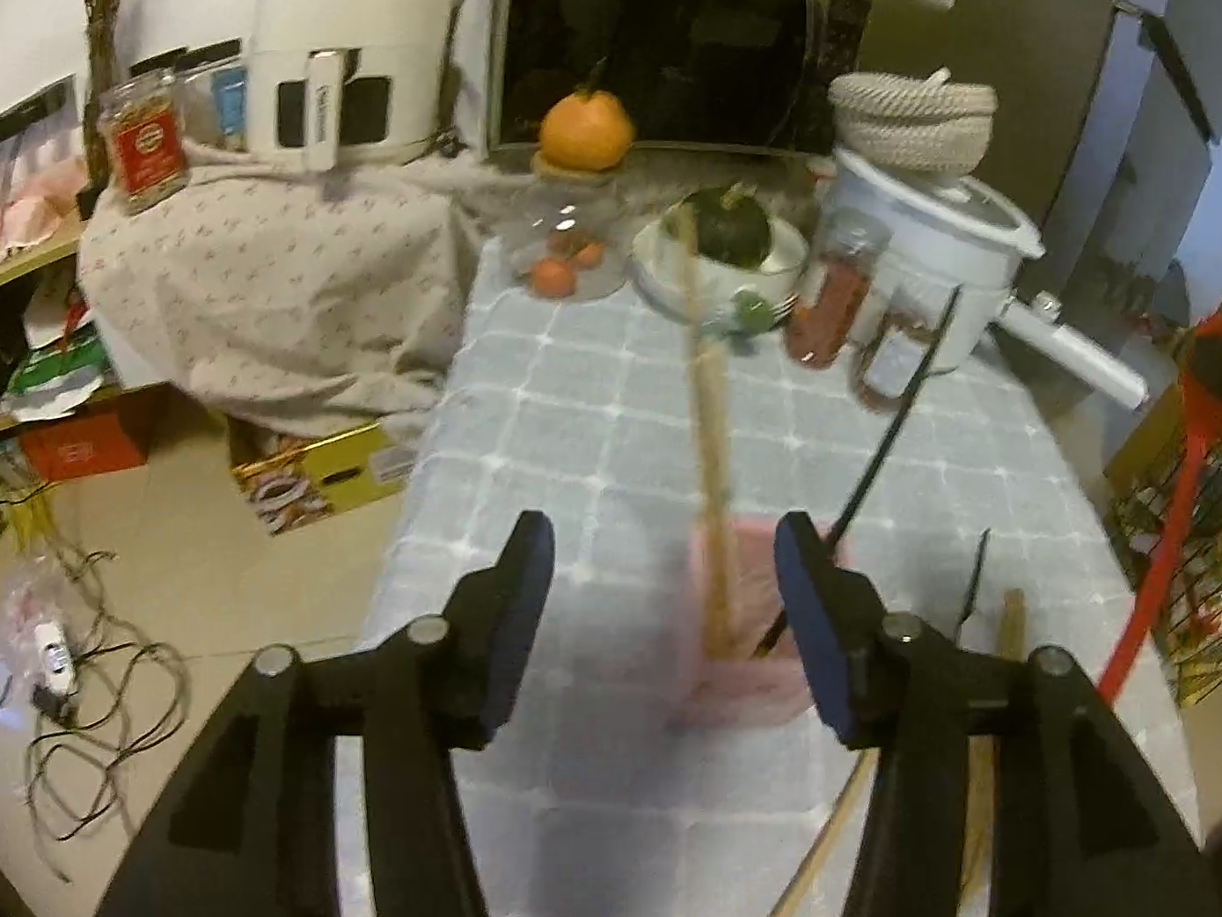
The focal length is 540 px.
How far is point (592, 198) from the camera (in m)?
0.469
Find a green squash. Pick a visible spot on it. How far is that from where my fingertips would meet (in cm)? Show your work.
Where the fingertips would meet: pixel (662, 531), depth ≈ 13.1 cm
Green squash: pixel (732, 231), depth ≈ 48.0 cm
Ahead = object depth − fingertip depth = 48.0 − 13.1 = 34.9 cm
Right of the fingertips ≈ 6.4 cm
Down from the fingertips ≈ -18.0 cm
Distance = √(ahead² + right² + down²) = √(34.9² + 6.4² + (-18.0)²) = 39.8 cm
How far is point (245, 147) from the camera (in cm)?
42.7
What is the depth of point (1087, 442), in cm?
103.6
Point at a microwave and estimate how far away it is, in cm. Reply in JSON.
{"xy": [718, 40], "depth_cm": 49.0}
